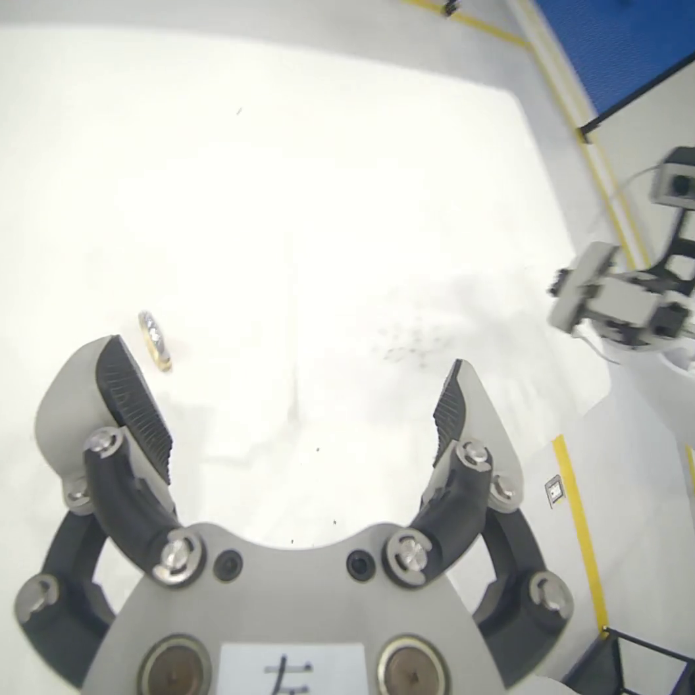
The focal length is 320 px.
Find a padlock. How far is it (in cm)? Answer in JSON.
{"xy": [154, 341], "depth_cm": 24.8}
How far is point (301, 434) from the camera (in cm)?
29.7
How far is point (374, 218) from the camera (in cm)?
36.7
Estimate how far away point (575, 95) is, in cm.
198.9
